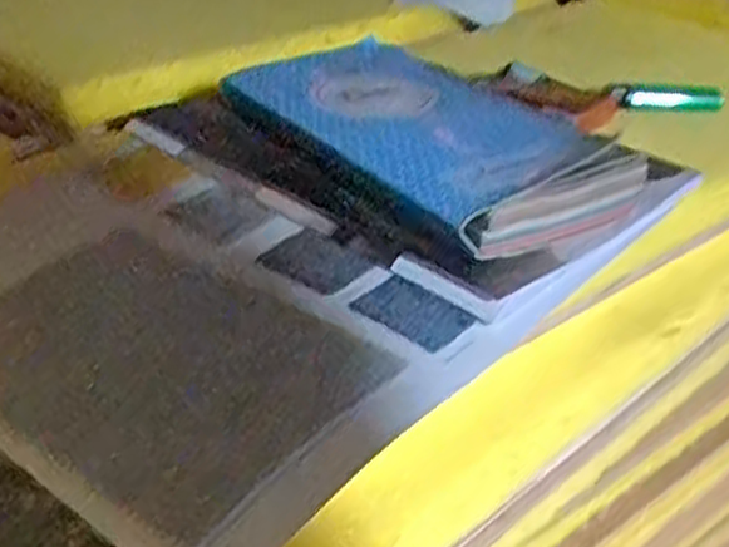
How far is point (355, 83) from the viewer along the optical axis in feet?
1.84

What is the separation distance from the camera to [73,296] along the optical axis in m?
0.46

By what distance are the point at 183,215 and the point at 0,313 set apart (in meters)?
0.11

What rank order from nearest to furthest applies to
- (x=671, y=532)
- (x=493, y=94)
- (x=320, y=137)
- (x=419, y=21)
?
(x=320, y=137), (x=493, y=94), (x=671, y=532), (x=419, y=21)

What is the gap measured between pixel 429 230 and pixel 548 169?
0.207 ft

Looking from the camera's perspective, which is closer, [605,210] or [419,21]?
[605,210]

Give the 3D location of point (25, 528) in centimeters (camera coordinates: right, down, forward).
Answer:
(-12.4, 9.3, 34.5)

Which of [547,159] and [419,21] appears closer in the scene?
[547,159]

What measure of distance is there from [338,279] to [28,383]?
0.15 meters

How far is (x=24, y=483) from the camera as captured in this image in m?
0.36

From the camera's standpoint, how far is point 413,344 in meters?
0.41

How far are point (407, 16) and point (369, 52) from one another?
0.45 meters

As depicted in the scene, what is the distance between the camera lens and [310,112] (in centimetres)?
53.6

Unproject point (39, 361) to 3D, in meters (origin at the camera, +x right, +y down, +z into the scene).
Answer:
(-0.147, 0.040, 0.425)

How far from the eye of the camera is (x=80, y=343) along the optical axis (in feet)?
1.42

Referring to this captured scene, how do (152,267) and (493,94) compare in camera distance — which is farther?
(493,94)

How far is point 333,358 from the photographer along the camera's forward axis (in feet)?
1.34

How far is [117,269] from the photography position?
472 mm

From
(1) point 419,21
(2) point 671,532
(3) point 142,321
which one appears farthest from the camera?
(1) point 419,21

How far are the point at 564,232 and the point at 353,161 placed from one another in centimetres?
11.5

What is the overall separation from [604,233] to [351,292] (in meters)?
0.13

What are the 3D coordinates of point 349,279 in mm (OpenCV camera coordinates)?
(-7, 3, 451)

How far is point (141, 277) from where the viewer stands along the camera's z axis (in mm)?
465
